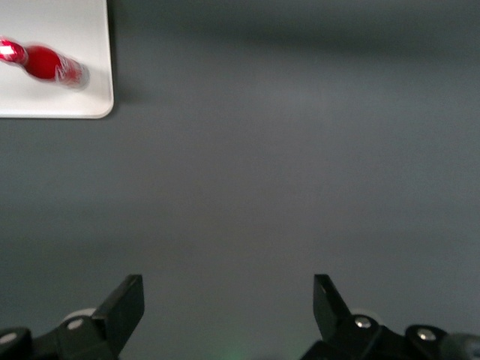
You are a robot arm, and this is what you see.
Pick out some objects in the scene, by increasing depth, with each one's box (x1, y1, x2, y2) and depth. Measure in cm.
1. red bottle: [0, 39, 89, 88]; 41.7 cm
2. white tray: [0, 0, 113, 118]; 51.7 cm

